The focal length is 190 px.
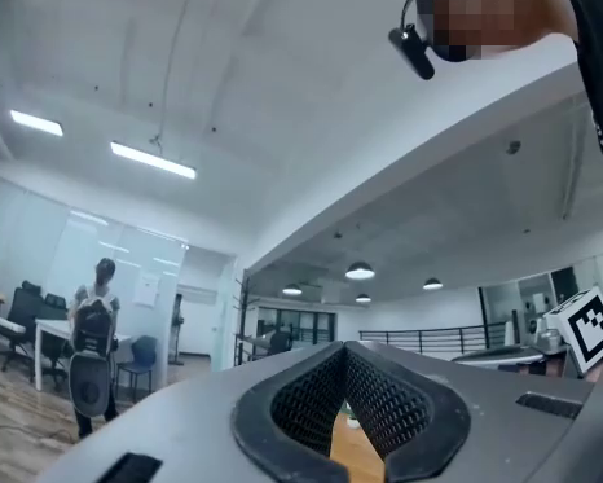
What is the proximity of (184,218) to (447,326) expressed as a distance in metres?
8.00

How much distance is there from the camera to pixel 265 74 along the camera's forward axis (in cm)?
215.4

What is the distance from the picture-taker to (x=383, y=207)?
3.43 metres

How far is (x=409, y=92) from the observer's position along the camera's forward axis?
1.18 metres

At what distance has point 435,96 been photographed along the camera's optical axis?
935 mm

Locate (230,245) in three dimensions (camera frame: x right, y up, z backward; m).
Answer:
(-1.383, -0.072, -3.838)

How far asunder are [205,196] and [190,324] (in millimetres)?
4019

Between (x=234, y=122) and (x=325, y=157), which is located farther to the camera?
(x=234, y=122)

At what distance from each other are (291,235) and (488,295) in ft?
22.73

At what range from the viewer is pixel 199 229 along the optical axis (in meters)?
3.65

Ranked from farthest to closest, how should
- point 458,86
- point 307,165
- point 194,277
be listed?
point 194,277
point 307,165
point 458,86

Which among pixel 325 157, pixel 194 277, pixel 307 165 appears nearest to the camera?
pixel 325 157

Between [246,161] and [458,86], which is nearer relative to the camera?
[458,86]

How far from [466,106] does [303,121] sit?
7.984 ft

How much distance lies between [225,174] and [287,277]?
4.12 m

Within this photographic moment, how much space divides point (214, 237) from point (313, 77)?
123.72 inches

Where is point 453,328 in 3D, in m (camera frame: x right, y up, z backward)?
(4.834, -2.878, -4.825)

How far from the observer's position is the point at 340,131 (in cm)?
200.6

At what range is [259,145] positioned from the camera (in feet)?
10.46

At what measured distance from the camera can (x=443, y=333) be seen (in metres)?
5.18

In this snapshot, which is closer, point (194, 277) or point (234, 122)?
point (234, 122)

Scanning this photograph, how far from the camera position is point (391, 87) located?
4.617ft

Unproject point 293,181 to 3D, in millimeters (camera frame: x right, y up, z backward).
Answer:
(-139, 884, -2880)
